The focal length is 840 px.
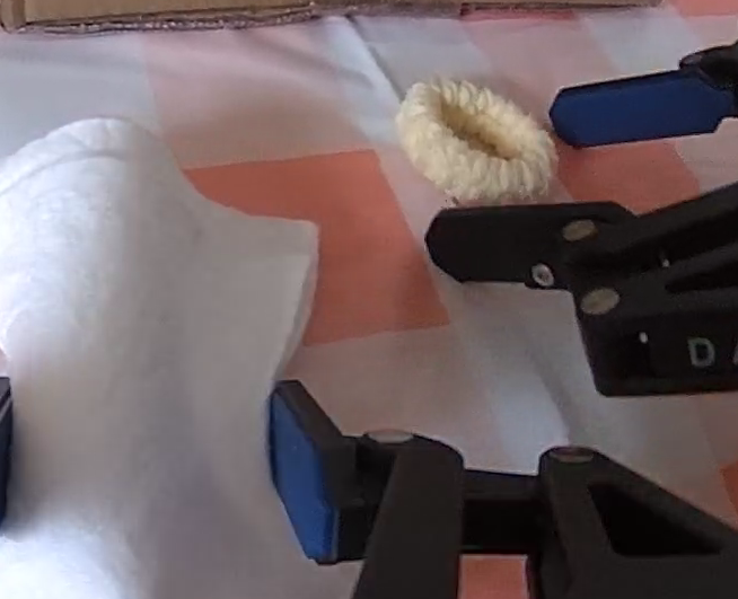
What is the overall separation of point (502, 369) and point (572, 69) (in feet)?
0.432

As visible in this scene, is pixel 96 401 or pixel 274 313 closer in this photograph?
pixel 96 401

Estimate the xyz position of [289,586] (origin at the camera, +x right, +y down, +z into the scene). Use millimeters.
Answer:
(-12, 49, 139)

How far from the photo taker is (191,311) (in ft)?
0.498

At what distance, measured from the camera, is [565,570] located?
0.264 ft

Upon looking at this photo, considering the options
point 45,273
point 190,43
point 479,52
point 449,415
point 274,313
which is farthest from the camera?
point 479,52

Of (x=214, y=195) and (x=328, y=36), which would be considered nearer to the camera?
(x=214, y=195)

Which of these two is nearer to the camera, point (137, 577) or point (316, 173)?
point (137, 577)

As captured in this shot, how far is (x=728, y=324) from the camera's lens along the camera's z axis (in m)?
0.132

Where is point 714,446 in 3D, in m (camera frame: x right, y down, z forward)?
(0.090, 0.038, 0.201)

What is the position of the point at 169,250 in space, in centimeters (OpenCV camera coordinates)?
(-3.7, -0.9, 15.5)

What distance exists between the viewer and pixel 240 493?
0.459 ft

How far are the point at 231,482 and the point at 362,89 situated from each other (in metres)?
0.140

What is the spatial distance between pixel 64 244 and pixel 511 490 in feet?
0.298

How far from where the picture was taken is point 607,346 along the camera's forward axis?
14.8 cm

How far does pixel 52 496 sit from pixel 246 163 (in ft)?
0.379

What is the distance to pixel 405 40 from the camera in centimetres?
26.2

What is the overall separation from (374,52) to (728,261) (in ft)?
0.488

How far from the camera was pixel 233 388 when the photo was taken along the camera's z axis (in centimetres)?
14.8

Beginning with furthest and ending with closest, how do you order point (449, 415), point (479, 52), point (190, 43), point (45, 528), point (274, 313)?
point (479, 52)
point (190, 43)
point (449, 415)
point (274, 313)
point (45, 528)

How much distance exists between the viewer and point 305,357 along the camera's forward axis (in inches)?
7.34

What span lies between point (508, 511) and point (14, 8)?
191 mm

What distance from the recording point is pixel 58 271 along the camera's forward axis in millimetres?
142
